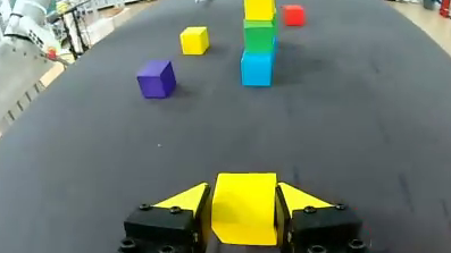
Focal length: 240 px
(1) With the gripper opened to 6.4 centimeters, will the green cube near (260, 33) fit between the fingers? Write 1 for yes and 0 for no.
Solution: 1
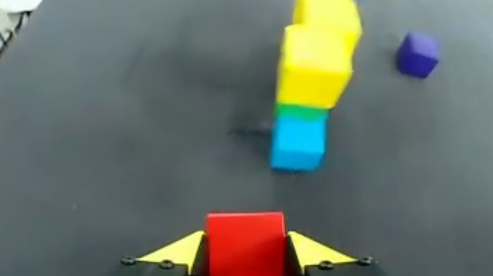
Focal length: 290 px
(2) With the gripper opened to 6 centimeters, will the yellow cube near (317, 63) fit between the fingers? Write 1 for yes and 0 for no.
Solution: 1
